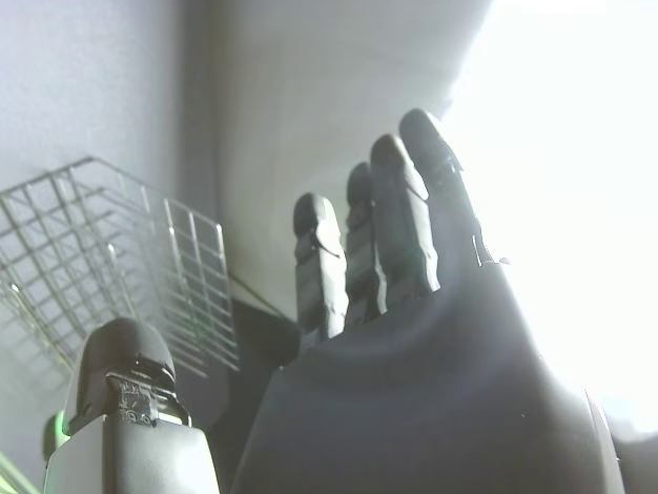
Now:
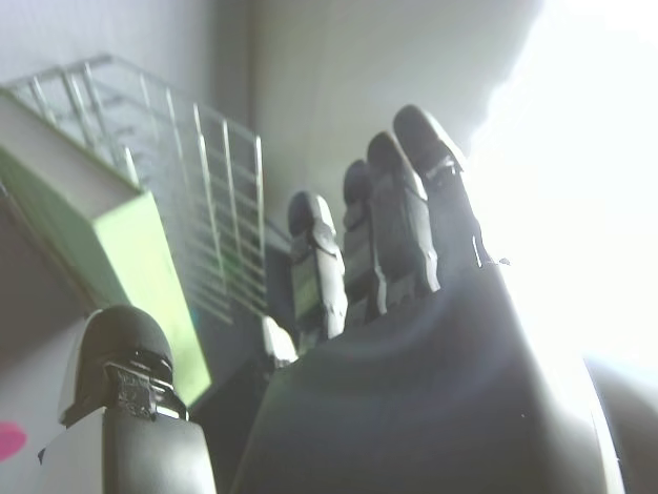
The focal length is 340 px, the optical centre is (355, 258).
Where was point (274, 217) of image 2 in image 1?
[243, 275]
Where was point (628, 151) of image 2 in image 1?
[537, 207]
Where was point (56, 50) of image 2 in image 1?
[46, 160]
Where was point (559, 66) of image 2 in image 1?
[471, 145]
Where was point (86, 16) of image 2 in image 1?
[72, 131]
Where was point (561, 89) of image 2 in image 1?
[475, 162]
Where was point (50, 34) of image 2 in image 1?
[42, 148]
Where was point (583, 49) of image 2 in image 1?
[487, 131]
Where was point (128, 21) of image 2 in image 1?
[108, 130]
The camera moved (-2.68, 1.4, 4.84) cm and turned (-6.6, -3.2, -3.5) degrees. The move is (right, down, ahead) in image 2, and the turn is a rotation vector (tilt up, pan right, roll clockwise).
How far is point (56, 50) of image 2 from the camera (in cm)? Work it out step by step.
Match in image 1: (46, 160)
Lens distortion: too large to triangulate
Estimated depth ≈ 21.4 cm
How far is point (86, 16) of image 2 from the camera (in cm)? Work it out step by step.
Match in image 1: (72, 131)
Lens distortion: too large to triangulate
Estimated depth ≈ 21.9 cm
